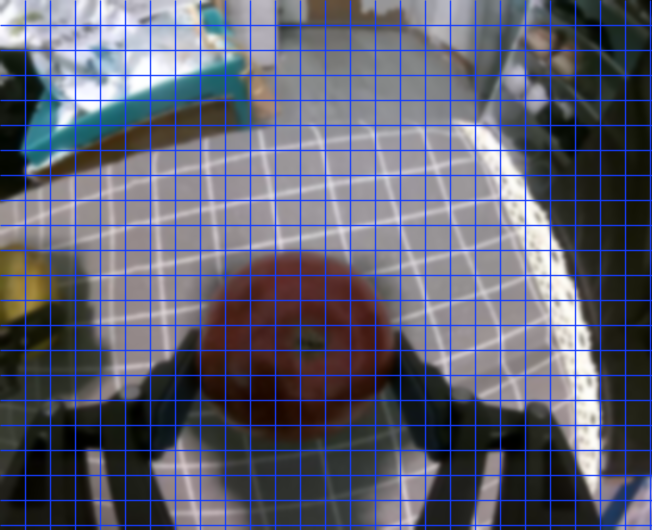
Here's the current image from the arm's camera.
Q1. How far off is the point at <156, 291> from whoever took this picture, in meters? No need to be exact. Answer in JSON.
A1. {"answer_m": 0.17}

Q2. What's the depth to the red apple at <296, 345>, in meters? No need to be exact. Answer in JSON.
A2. {"answer_m": 0.08}

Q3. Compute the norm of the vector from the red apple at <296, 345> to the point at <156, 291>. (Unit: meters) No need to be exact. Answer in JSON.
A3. {"answer_m": 0.14}

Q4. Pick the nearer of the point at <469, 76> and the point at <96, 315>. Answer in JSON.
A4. {"answer": "point at <96, 315>"}

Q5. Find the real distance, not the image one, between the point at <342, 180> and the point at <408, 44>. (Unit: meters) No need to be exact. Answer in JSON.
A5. {"answer_m": 1.47}

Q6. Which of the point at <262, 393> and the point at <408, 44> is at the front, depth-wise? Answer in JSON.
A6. {"answer": "point at <262, 393>"}

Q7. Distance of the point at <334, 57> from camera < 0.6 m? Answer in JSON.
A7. {"answer": false}

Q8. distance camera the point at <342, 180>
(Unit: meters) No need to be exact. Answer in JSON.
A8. {"answer_m": 0.20}

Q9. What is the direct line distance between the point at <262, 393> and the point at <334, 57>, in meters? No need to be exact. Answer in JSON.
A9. {"answer_m": 1.26}

